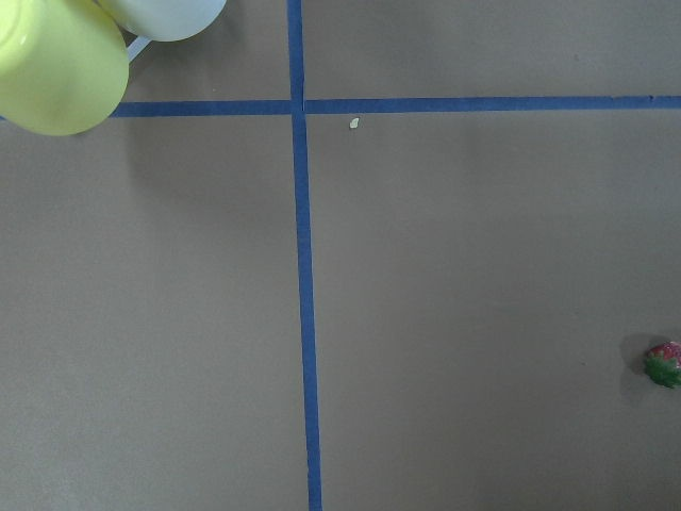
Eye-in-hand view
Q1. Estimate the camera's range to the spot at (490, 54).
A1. 356 millimeters.

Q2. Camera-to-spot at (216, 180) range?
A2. 344 millimeters.

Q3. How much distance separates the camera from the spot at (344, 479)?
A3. 372 millimeters.

